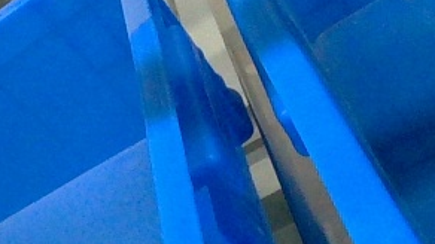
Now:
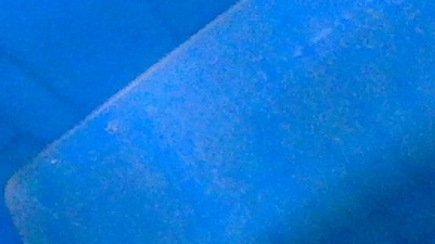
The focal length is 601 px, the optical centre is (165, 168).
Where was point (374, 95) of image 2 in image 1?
out of view
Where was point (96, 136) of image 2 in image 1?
[392, 4]
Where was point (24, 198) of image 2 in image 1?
[330, 45]
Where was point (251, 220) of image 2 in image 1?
out of view
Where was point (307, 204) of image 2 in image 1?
out of view
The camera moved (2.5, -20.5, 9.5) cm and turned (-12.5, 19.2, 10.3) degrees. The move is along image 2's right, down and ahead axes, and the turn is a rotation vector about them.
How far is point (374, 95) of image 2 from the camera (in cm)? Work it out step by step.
Same point in image 1: out of view, so can't triangulate
Depth: about 27.5 cm
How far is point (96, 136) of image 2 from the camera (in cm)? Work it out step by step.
Same point in image 1: (392, 4)
Lens distortion: small
Without the rotation = (392, 4) rotated by (12.5, -19.2, -10.3) degrees = (146, -156)
Parallax in y = -156 - 136 = -292 px
Pixels from centre = -156 - 168 = -324 px
Depth = (focal length * move down - pixels from centre * move ahead) / parallax = (601 * (-20.5) - (-324) * 9.5) / (-292) = (-12320.5 - (-3078)) / (-292) = -9242.5 / (-292) = 31.7 cm
